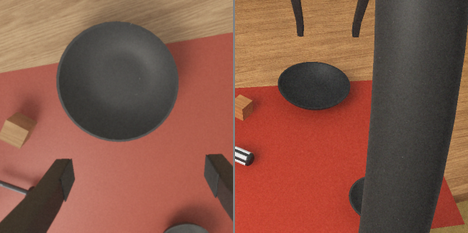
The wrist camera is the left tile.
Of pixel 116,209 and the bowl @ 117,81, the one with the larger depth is pixel 116,209.
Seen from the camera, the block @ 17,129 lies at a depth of 27.0 cm.
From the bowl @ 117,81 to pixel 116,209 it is 20.5 cm.
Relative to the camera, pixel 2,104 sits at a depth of 29.0 cm.
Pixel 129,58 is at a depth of 25.6 cm.
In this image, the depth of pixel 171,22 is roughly 24.4 cm.
